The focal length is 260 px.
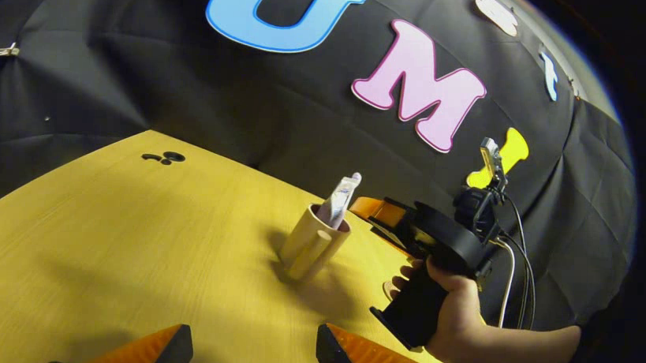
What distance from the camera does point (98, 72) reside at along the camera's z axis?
0.386m

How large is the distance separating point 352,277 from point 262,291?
0.645 feet

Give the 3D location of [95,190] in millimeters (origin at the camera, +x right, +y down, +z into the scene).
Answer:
(-329, -1, 262)

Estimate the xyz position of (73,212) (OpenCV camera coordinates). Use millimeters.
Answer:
(-308, 29, 201)

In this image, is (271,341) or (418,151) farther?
(418,151)

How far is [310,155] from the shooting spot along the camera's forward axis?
66.5 centimetres

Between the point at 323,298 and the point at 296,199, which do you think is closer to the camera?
the point at 323,298

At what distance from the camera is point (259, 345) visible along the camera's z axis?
0.199m

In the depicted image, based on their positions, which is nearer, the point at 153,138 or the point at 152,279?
the point at 152,279

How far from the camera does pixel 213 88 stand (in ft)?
1.760

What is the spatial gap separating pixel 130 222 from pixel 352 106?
0.548m

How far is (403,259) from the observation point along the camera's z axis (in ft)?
2.094

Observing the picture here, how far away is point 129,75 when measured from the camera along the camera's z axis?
0.453 meters

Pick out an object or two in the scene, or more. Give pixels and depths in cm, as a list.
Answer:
- beige cup (313, 242): 30.5 cm
- bench (133, 244): 22.6 cm

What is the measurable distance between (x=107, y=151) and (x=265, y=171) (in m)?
0.410

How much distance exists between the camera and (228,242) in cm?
33.2

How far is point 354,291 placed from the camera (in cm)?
38.5

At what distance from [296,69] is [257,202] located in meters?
0.358
